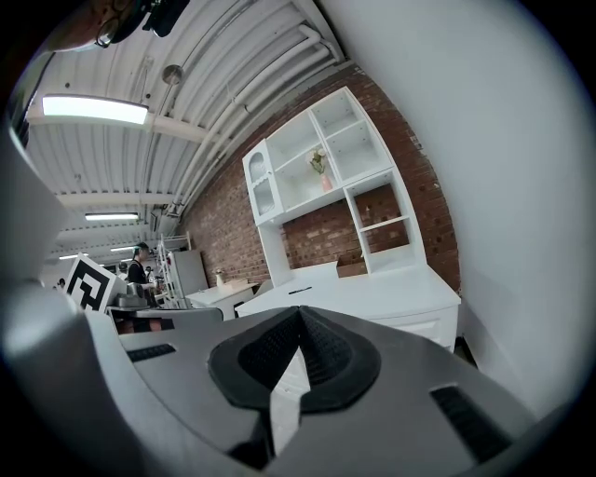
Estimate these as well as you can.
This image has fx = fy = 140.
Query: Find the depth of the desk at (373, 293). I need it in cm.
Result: Approximately 49.5 cm.
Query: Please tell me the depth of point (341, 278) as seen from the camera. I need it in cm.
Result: 84.1 cm.
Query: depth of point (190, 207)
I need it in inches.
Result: Approximately 109.3 in.
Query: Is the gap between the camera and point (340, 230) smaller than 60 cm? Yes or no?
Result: No
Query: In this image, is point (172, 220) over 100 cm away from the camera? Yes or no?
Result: Yes
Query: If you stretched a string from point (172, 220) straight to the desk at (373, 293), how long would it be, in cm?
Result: It's about 443.4 cm.
